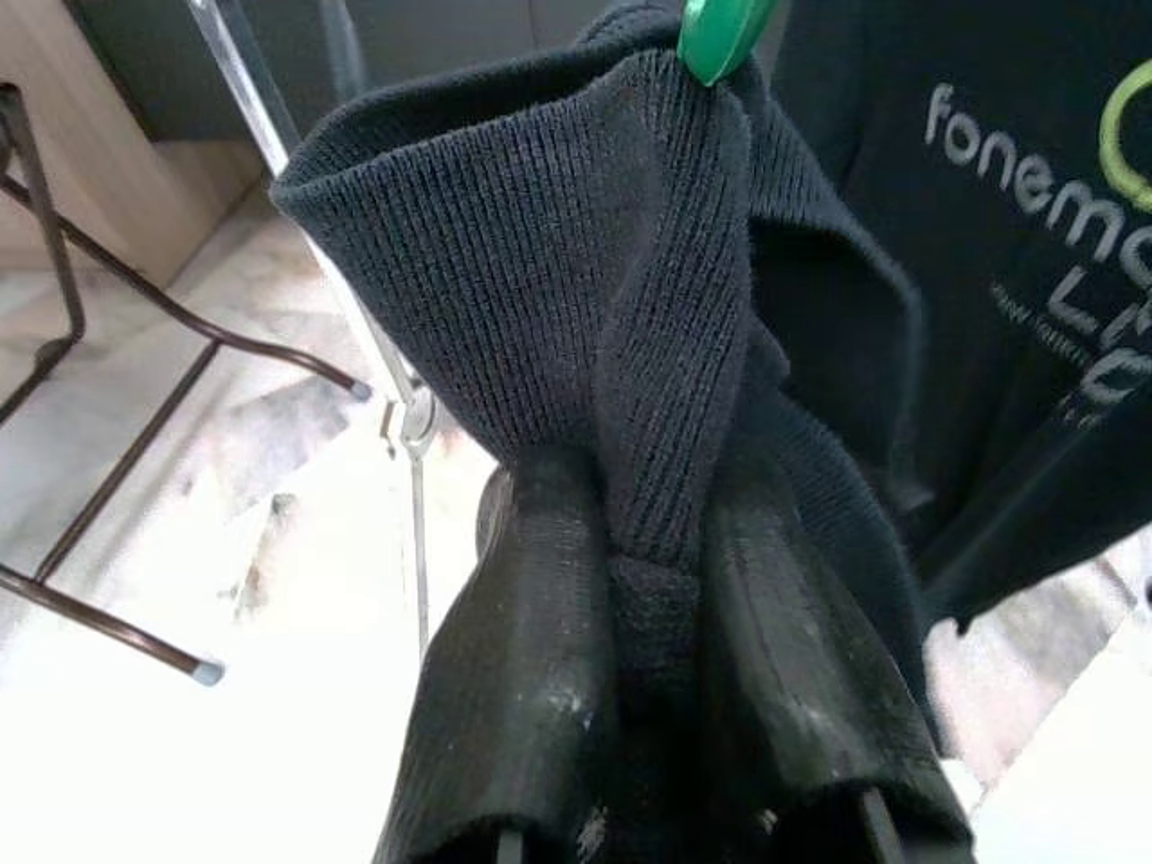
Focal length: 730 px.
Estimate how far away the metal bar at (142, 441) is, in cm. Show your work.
Real span ≈ 38.4 cm
Edges: (36, 582), (218, 342)
Span in the image = √((218 - 36)² + (582 - 342)²) = 301 px
Distance = focal length × real span / span in the image = 730 × 38.4 / 301 = 93.1 cm
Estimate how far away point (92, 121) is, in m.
1.19
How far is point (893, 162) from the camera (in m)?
0.47
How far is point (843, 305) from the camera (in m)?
0.12
